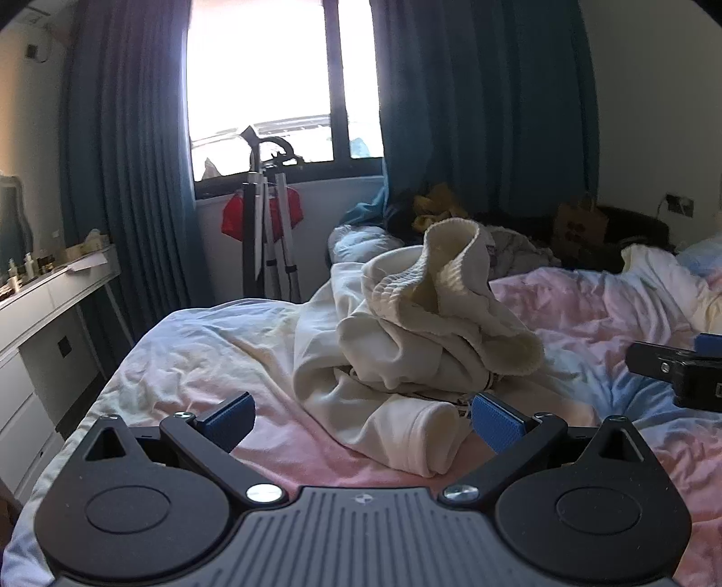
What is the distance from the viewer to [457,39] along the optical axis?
1265mm

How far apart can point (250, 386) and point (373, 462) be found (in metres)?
0.205

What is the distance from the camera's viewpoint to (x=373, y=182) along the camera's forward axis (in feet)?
5.268

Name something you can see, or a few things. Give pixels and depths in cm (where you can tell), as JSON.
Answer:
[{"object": "white dresser", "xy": [41, 312]}, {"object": "crumpled cream-white garment", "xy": [407, 344], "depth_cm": 39.6}, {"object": "folded stand", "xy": [270, 235]}]

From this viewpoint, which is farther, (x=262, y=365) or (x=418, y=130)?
(x=418, y=130)

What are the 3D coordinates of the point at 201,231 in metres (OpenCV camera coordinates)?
(-0.825, -0.424, 1.538)

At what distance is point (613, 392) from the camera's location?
39.5 cm

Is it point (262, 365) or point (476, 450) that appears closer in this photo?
point (476, 450)

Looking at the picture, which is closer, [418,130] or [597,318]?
[597,318]

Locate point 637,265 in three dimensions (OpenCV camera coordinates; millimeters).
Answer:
(820, -151, 766)

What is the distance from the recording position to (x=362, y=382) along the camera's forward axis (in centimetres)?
41.0

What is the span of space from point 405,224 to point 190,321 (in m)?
0.947

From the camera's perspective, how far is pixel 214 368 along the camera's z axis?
0.477m

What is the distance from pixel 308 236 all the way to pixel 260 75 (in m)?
0.959

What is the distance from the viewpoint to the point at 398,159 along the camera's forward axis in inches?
55.75

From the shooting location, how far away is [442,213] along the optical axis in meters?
1.287

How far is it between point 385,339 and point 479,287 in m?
0.135

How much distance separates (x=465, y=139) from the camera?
1.503 meters
